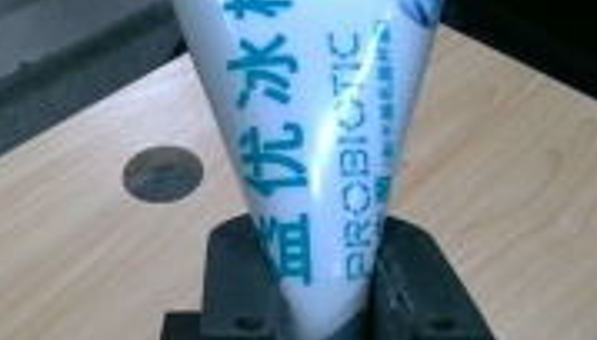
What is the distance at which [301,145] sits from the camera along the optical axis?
3.33 inches

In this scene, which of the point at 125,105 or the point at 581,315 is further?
the point at 125,105

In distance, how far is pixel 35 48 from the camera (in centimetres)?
156.1

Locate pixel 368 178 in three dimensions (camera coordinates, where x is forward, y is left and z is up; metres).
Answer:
(0.087, -0.008, -0.001)

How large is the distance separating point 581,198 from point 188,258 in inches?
9.13

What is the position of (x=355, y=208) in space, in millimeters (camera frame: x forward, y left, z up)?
(87, -7, -5)

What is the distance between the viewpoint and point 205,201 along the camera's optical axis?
1.394ft

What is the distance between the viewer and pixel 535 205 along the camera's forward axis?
432mm

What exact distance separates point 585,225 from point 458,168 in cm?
7.8

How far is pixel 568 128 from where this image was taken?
481 millimetres

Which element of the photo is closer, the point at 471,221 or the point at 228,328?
the point at 228,328

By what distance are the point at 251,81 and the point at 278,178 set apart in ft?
0.04

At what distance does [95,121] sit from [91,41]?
3.907 ft

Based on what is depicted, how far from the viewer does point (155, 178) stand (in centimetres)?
44.3

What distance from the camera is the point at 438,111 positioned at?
490 mm

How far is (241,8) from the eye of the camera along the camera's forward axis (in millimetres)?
81

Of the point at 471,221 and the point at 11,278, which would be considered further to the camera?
the point at 471,221

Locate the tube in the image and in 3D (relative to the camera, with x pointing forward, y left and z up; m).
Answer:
(308,68), at (0.082, -0.001, 0.011)
